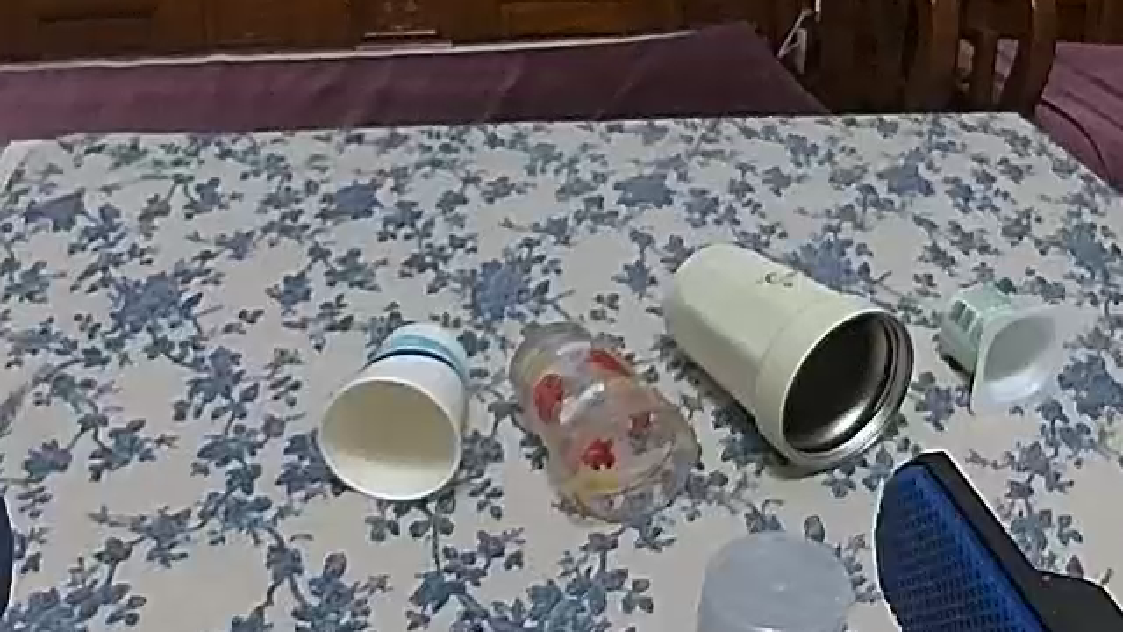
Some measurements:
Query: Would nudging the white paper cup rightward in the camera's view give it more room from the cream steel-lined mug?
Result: no
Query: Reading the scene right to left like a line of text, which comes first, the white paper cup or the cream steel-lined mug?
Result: the cream steel-lined mug
